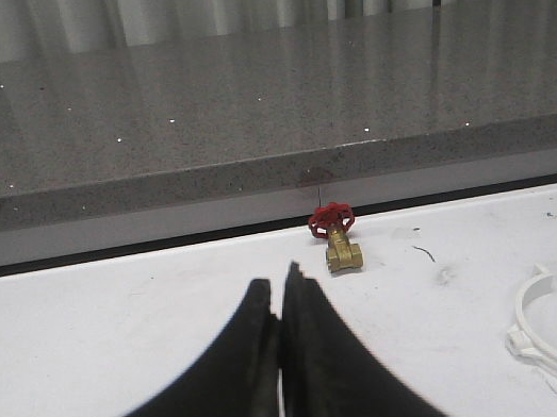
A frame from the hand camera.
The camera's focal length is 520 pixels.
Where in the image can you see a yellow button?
yellow button not found
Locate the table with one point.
(104, 326)
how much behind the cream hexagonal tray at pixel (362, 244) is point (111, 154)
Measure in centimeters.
cream hexagonal tray not visible
